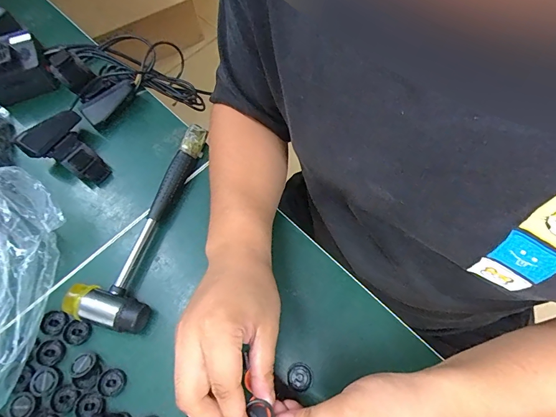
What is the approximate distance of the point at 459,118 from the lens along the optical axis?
201mm

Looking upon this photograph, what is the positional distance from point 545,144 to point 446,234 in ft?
0.348

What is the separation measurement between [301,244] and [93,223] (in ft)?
0.809

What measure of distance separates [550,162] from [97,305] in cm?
38.2

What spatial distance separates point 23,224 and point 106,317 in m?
0.139

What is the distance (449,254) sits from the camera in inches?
11.25

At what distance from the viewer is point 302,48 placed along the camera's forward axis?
0.838ft

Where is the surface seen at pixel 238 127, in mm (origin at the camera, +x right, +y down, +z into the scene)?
(-43, -90, 391)

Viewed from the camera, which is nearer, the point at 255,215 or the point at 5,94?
the point at 255,215

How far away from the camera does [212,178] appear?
384 millimetres

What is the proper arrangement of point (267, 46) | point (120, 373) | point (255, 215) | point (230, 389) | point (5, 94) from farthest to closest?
point (5, 94)
point (120, 373)
point (255, 215)
point (267, 46)
point (230, 389)

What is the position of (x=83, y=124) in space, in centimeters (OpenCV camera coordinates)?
(-23.9, -10.4, 44.6)

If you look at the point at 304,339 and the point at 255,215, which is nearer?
the point at 255,215

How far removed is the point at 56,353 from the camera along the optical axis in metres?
0.374

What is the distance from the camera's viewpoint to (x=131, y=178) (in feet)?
1.466

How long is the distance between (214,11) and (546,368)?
1543 millimetres

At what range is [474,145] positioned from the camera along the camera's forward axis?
0.202 meters

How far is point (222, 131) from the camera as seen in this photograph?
1.313 ft

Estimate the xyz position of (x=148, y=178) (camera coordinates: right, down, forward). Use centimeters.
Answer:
(-15.9, -3.7, 44.1)

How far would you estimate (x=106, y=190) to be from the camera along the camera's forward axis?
442 millimetres

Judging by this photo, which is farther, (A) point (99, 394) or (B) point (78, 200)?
(B) point (78, 200)

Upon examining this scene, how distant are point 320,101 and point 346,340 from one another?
0.246m

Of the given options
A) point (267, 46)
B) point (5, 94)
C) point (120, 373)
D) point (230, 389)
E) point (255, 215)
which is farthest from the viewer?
point (5, 94)
